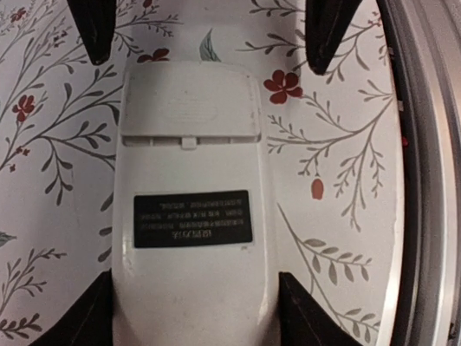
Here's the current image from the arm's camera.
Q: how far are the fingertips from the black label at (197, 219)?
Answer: Approximately 0.027 metres.
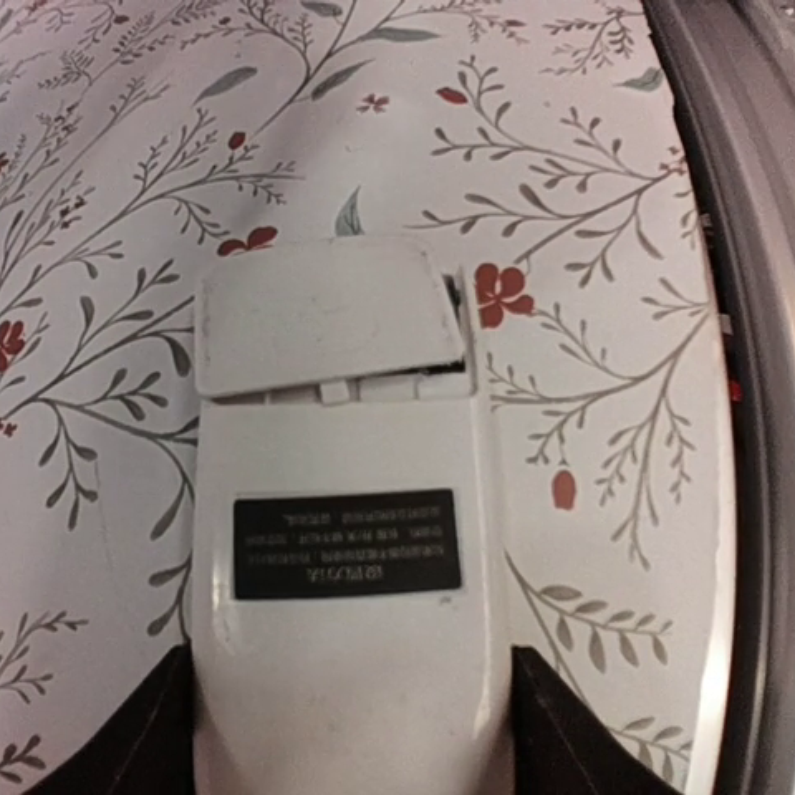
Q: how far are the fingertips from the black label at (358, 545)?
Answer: Approximately 0.027 metres.
